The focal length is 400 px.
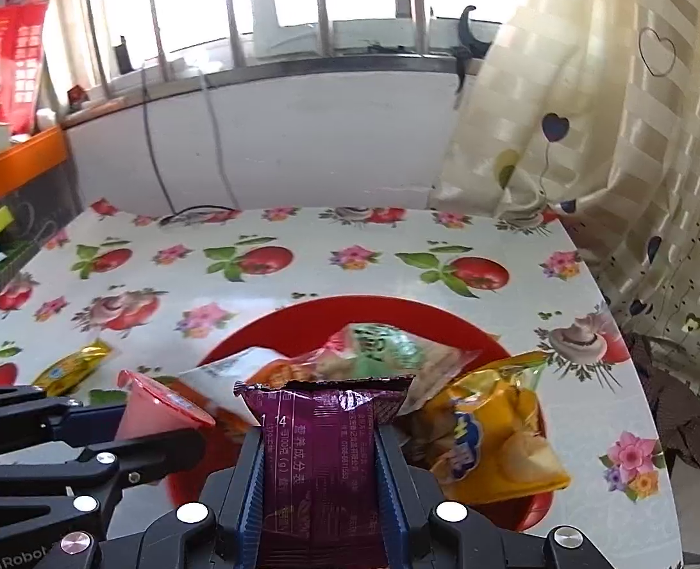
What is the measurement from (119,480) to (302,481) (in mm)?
66

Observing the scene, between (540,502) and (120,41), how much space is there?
883 millimetres

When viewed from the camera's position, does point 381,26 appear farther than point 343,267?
Yes

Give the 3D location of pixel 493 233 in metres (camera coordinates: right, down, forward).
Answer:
(0.191, -0.071, 0.499)

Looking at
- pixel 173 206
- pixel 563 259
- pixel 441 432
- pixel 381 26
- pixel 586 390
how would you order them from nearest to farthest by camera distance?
pixel 441 432 → pixel 586 390 → pixel 563 259 → pixel 381 26 → pixel 173 206

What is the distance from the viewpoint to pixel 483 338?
9.87 inches

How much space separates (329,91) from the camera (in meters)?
0.54

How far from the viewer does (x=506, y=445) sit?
0.15 m

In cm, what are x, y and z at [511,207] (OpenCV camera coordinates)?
(23.5, -11.6, 53.4)

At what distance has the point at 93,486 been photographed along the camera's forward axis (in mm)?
94

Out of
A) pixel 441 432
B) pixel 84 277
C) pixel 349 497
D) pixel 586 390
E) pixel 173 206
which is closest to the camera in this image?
pixel 349 497

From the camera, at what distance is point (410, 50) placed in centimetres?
52.3

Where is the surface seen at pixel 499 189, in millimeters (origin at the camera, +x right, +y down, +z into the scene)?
(213, -139, 526)

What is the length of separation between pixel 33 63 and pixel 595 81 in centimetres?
95.5

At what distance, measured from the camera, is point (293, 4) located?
1.752ft

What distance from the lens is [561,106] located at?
0.46 meters

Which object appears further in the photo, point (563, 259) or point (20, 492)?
point (563, 259)

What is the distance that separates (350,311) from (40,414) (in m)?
0.21

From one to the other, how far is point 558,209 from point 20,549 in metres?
0.58

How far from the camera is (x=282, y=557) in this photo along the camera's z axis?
89 millimetres

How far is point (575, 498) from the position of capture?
0.649ft

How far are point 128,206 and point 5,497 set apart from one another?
751mm

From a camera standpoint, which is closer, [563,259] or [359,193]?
[563,259]
